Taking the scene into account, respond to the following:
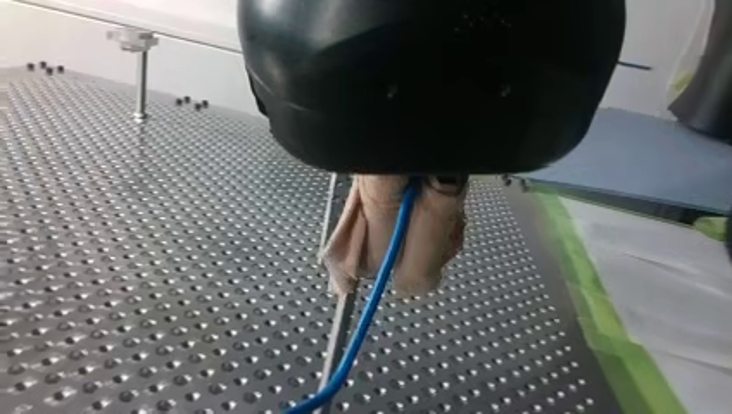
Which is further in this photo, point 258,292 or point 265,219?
point 265,219

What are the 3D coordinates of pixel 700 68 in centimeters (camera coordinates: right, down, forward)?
(76.2, -36.1, 122.1)

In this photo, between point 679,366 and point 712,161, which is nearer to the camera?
point 679,366

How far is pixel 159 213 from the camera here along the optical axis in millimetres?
469

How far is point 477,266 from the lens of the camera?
1.673ft

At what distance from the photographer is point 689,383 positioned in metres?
0.400

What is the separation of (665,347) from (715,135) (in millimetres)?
948

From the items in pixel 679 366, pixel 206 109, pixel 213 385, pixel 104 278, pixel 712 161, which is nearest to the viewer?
pixel 213 385

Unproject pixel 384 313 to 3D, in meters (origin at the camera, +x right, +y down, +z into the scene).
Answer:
(0.009, 0.068, 0.398)

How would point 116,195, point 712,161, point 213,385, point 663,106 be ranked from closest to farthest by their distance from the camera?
point 213,385
point 116,195
point 712,161
point 663,106

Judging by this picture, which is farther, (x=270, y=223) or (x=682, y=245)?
(x=682, y=245)

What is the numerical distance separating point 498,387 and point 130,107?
25.47 inches

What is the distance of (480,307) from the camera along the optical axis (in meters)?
0.437

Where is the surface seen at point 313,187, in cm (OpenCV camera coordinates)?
(-6.9, -4.2, 61.4)

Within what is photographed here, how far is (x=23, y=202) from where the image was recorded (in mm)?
433

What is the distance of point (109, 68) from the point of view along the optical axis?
1313 millimetres

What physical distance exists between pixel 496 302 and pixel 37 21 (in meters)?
1.375

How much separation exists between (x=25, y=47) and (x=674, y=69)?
1.605 meters

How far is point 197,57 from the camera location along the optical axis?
49.44 inches

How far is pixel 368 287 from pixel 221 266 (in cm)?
11.7

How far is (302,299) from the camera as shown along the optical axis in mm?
391

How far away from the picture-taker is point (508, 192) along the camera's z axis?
0.767 m

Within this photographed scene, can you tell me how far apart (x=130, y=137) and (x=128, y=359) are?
41.0 centimetres
